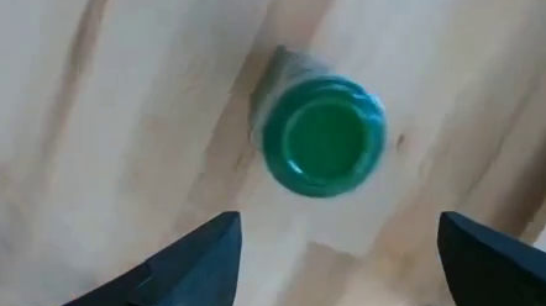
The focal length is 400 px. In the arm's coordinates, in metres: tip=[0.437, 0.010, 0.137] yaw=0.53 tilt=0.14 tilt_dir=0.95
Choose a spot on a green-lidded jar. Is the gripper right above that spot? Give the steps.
Green-lidded jar: pixel (316, 116)
Going straight down, the gripper lands at: (320, 181)
Error right in the image ≈ -0.002 m
Error up in the image ≈ 0.023 m
Image right, in the arm's axes = (cos(yaw), sin(yaw)) = (cos(0.53), sin(0.53)) = (0.863, 0.506)
Image up, in the arm's axes = (-sin(yaw), cos(yaw)) = (-0.506, 0.863)
Move = error right * image right + error up * image up = -0.002 * (0.863, 0.506) + 0.023 * (-0.506, 0.863) = (-0.013, 0.019) m
New position = tip + move = (0.437, 0.010) + (-0.013, 0.019) = (0.424, 0.029) m
Length of the move = sqrt((-0.013)^2 + 0.019^2) = 0.023 m
Lined up (within 0.02 m)? 0.023 >= 0.02, so no
